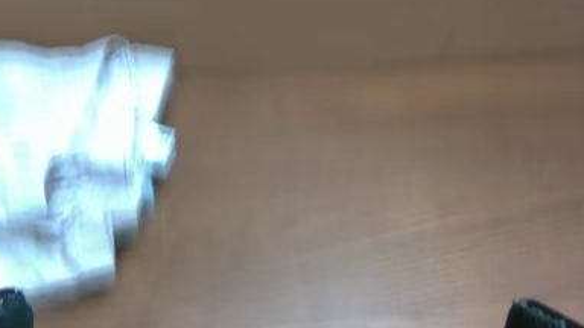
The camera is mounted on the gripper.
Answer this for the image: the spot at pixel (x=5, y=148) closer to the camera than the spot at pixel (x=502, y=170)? yes
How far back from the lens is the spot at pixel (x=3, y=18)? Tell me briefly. Approximately 57.0 centimetres.
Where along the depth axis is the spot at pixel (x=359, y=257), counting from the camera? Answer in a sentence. It's about 52.5 centimetres away.
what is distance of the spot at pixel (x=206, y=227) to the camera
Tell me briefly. Maybe 53.3 centimetres.
